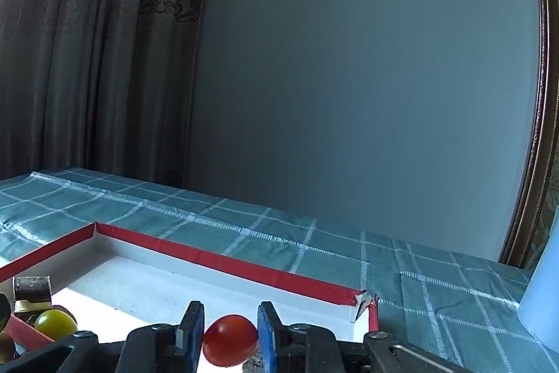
**Question:** If the lens is focused on the red cherry tomato located at column 229, row 340, should I tell the photographer to turn the focus farther or nearer to sharpen the green tomato located at column 57, row 325?
[A] farther
[B] nearer
**Answer:** A

**Question:** Which of the red cherry tomato located at column 229, row 340 or the green tomato located at column 57, row 325 would a ball rolled straight from the camera at constant speed hit first, if aimed at each in turn?
[A] the green tomato
[B] the red cherry tomato
**Answer:** B

**Question:** Once the picture is given a quarter turn to the left, is the red cherry tomato located at column 229, row 340 positioned lower or higher than the green tomato located at column 57, row 325?
[A] higher
[B] lower
**Answer:** A

**Question:** From the camera's view, can you rule out the green tomato located at column 57, row 325 being to the left of the red cherry tomato located at column 229, row 340?
[A] yes
[B] no
**Answer:** B

